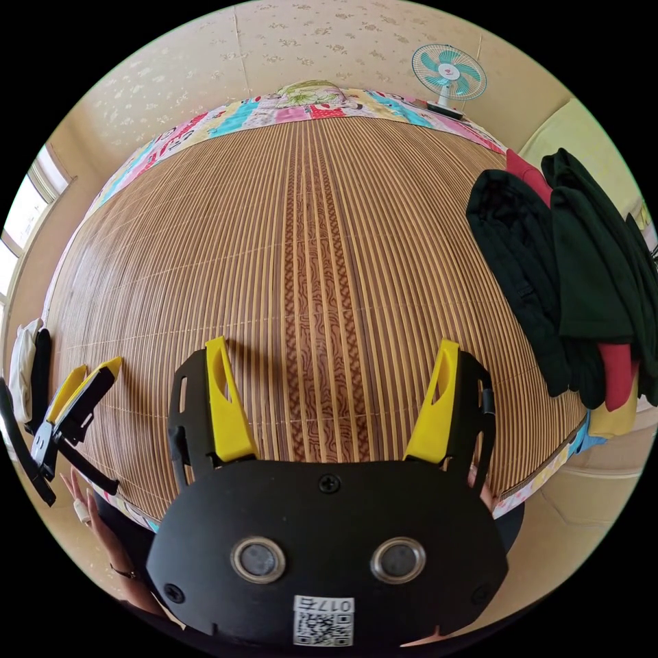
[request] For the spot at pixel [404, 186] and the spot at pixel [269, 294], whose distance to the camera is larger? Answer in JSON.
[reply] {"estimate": "spot at pixel [404, 186]"}
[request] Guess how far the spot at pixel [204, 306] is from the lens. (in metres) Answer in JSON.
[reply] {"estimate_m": 0.151}
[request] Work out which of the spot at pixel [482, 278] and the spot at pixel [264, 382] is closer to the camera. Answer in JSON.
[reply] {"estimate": "spot at pixel [264, 382]"}
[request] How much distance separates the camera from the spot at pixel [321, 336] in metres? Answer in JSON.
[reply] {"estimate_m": 0.141}
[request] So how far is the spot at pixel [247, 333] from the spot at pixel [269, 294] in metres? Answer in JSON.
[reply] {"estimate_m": 0.037}
